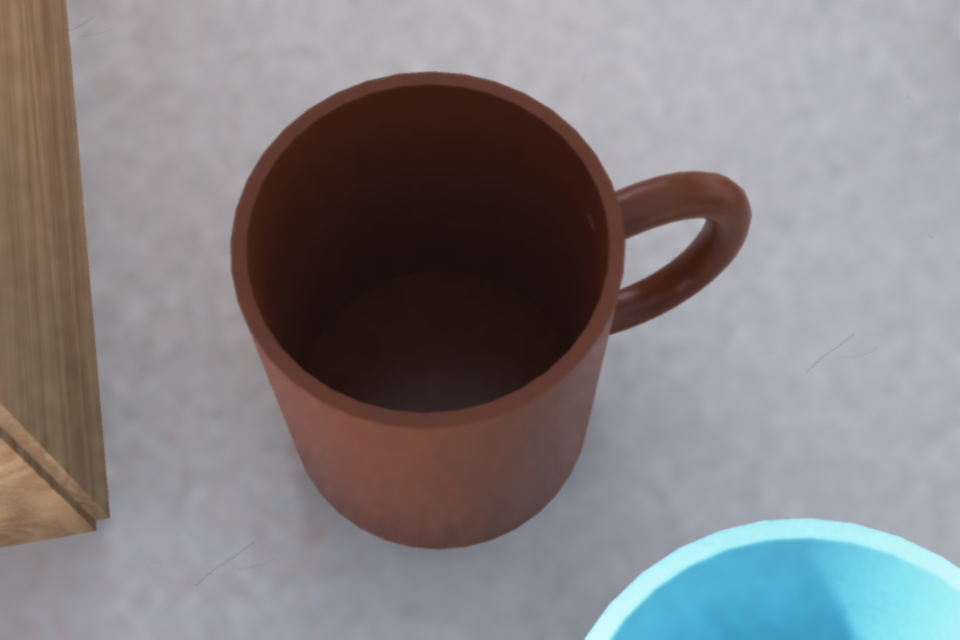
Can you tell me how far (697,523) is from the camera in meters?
0.341

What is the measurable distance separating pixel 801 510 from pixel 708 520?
0.023 metres

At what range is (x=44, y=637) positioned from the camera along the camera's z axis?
0.331 metres

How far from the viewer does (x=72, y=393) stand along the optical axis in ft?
1.062

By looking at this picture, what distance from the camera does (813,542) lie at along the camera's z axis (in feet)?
0.739

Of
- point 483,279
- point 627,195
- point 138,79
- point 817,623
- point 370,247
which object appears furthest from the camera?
point 138,79

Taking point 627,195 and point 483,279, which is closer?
point 627,195

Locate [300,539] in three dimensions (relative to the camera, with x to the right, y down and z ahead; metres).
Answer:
(-0.043, 0.053, 0.340)

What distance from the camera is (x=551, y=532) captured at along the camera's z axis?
1.117ft

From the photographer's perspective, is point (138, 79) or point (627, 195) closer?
point (627, 195)

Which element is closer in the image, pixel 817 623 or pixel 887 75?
pixel 817 623

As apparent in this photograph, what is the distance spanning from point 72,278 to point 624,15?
0.168m

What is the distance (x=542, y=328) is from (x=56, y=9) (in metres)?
0.159

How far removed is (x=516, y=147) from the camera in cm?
29.3

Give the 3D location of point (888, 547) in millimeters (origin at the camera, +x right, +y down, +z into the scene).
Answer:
(65, 36, 223)

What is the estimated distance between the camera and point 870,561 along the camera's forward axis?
227mm

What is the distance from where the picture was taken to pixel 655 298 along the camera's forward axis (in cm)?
33.3

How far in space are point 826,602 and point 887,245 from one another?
0.485 ft

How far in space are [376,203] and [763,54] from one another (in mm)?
134

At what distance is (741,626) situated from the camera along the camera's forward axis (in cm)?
26.6

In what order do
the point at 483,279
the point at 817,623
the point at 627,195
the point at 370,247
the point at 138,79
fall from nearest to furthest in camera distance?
the point at 817,623 → the point at 627,195 → the point at 370,247 → the point at 483,279 → the point at 138,79

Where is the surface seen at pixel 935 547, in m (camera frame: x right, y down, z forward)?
(0.110, 0.055, 0.339)

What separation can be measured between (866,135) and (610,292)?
0.498 feet
